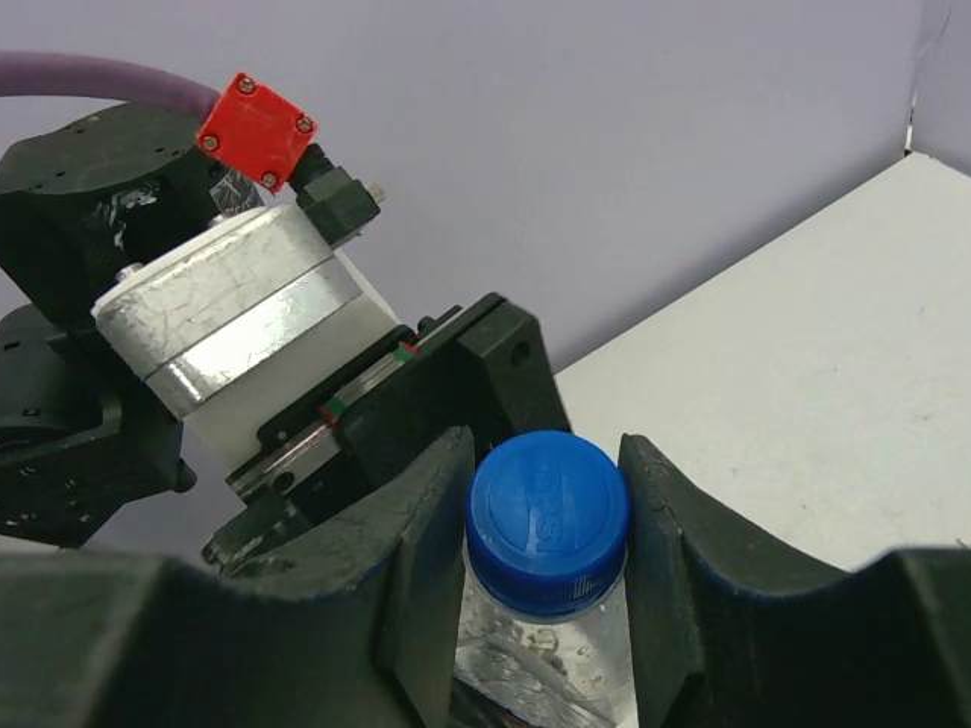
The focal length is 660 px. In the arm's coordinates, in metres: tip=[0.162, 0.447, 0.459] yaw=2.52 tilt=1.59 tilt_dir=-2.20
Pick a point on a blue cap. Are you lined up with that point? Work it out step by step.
Blue cap: pixel (546, 519)
Going straight down, the gripper lands: below the image
Gap right in the image ≈ 0.006 m
Gap up in the image ≈ -0.029 m, after correcting for the viewing angle (in raw pixels, the point is above the landing spot)
Image right, in the arm's axes = (cos(yaw), sin(yaw)) = (cos(2.52), sin(2.52)) = (-0.813, 0.582)
Image up, in the arm's axes = (-sin(yaw), cos(yaw)) = (-0.582, -0.813)
Move = gap right × image right + gap up × image up = 0.006 × (-0.813, 0.582) + (-0.029) × (-0.582, -0.813) = (0.012, 0.027) m
Target = tip + move = (0.162, 0.447) + (0.012, 0.027) = (0.174, 0.474) m
Length of the move = √(0.012² + 0.027²) = 0.030 m
Lined up (within 0.02 m)? 0.030 ≥ 0.02, so no
